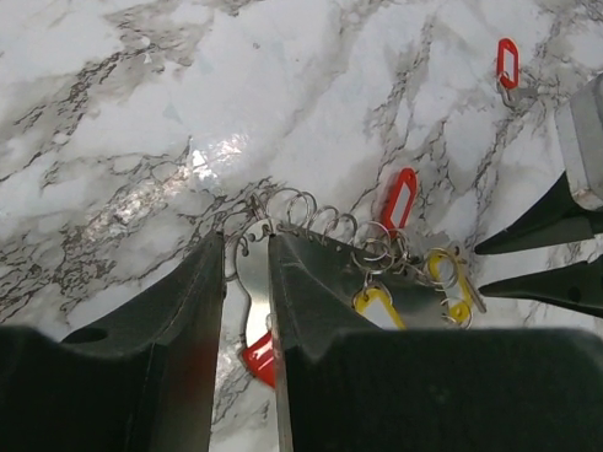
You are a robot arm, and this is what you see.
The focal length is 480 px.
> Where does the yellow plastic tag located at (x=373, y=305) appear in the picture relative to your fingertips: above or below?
Below
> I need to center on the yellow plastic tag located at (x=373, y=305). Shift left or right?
Right
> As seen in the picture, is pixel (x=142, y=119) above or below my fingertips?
Above
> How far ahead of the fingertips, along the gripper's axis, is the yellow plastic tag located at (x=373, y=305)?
4.0 cm
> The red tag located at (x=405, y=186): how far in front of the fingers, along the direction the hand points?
11.4 cm
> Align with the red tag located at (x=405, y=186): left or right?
Right
